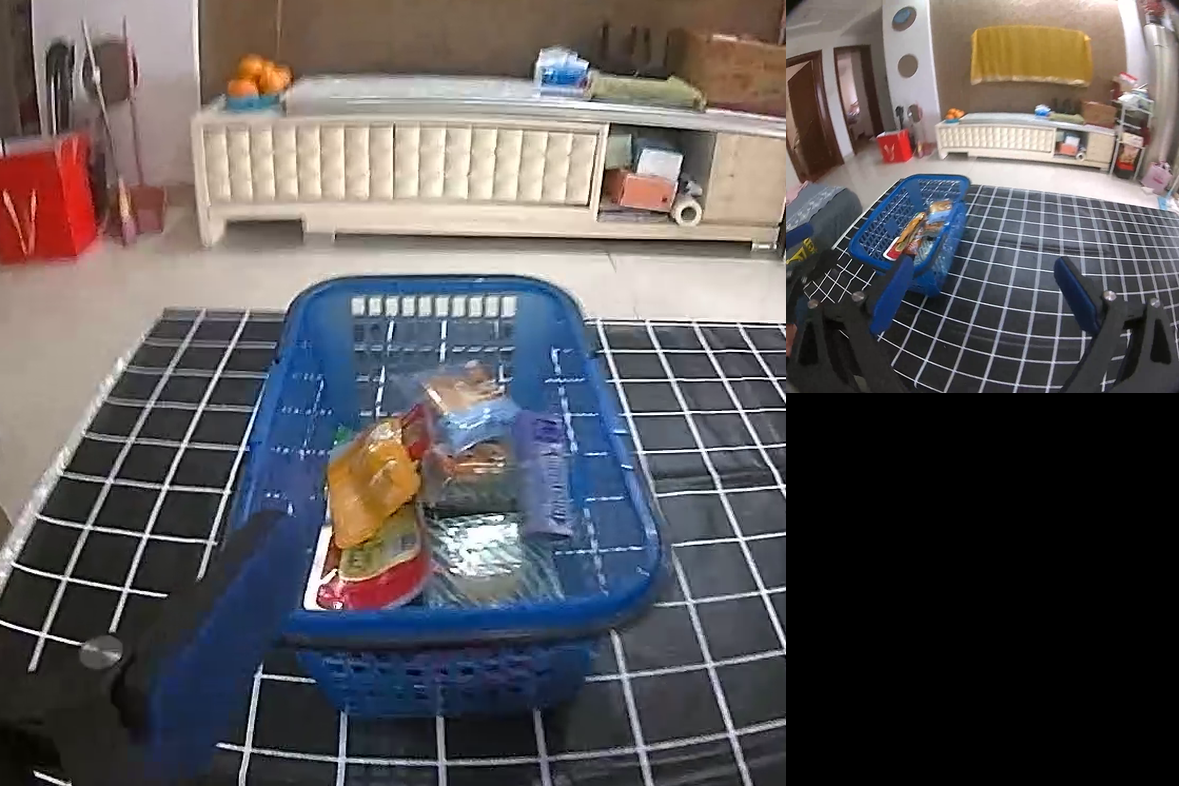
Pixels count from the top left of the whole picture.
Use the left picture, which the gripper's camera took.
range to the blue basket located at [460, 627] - 0.2 metres
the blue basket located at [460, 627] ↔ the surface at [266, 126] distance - 1.6 metres
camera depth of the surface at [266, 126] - 1.6 metres
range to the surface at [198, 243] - 1.9 metres
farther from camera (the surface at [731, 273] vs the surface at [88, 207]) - the surface at [88, 207]
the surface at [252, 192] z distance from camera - 1.7 metres
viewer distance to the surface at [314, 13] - 1.7 metres
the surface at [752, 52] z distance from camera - 1.4 metres
